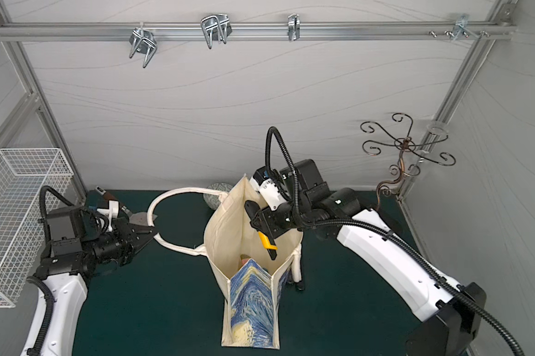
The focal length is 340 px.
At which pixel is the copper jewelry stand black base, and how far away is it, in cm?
(407, 143), 91.2 cm
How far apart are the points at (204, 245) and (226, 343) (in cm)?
30.2
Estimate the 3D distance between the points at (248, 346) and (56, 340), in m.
0.52
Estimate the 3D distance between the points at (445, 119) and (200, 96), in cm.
74.2
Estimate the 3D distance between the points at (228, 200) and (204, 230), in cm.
10.8
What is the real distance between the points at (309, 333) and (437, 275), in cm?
47.9
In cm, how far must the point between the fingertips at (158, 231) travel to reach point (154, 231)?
1.2
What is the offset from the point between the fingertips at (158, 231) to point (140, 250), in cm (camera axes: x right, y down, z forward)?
-2.9, 4.0, -4.1
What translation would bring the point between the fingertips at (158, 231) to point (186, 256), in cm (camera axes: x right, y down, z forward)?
7.1, 5.3, -4.2
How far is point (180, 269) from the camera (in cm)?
73.6
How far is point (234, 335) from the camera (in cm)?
87.5
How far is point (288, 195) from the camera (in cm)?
63.1
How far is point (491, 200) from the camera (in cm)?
85.7
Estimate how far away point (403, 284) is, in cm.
49.9
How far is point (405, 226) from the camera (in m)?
1.15
